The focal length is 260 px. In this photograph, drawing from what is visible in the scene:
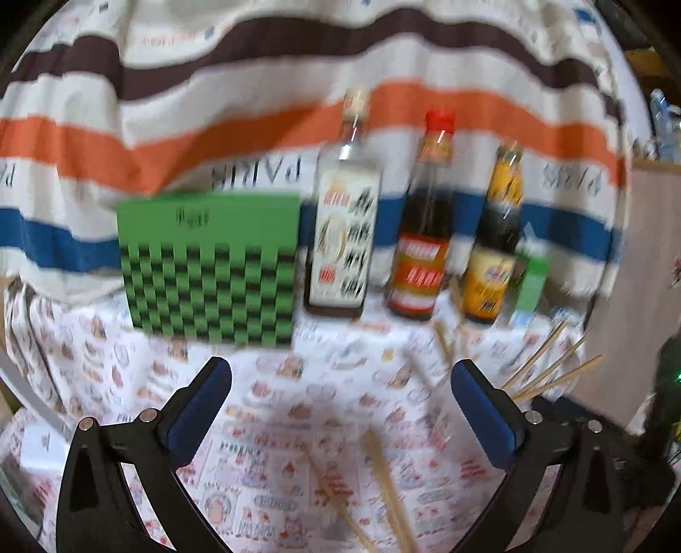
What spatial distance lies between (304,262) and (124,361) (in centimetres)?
26.8

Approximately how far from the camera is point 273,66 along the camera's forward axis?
0.663 ft

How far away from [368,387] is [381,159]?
0.873 ft

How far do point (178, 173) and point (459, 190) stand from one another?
343 mm

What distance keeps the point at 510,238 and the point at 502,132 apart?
143 millimetres

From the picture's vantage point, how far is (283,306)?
222 mm

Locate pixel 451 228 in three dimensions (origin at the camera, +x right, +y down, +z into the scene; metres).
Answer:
(0.133, -0.066, 0.283)

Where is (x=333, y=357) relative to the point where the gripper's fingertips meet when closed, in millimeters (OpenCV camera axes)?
(-6, 44, 144)

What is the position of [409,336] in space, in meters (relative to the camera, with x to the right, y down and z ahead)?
(0.079, 0.059, 0.281)

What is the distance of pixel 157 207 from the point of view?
0.564ft

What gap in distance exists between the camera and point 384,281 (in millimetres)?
328

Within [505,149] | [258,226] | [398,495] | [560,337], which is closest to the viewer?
[258,226]

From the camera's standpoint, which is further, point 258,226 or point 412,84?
point 412,84

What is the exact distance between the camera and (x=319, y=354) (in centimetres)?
27.1

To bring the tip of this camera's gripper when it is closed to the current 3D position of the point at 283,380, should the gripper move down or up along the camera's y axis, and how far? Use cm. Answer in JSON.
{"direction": "down", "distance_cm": 7.5}

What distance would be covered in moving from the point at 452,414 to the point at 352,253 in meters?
0.214

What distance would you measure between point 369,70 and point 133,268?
0.342m

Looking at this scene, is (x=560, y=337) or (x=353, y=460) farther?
(x=560, y=337)

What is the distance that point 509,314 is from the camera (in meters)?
0.325

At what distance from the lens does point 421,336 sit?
28.4 centimetres

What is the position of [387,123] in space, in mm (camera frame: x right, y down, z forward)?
(55, -179, 250)

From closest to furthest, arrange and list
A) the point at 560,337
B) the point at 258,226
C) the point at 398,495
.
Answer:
1. the point at 258,226
2. the point at 398,495
3. the point at 560,337

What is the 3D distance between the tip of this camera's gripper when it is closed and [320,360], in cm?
15.2

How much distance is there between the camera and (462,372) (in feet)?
0.328

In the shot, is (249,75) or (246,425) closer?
(249,75)

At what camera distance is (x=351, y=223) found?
0.835ft

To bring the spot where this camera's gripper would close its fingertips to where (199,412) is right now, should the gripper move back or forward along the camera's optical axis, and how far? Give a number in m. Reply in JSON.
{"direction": "back", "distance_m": 0.052}
